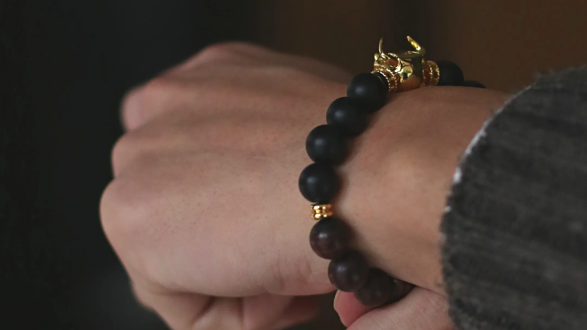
dist the gold dragon head charm @ 405,68 to the beaded bracelet @ 337,151 = 4 cm
depth separation pixel 580,215 to the beaded bracelet @ 337,151 = 4 cm
the gold dragon head charm depth from viewpoint = 34 cm
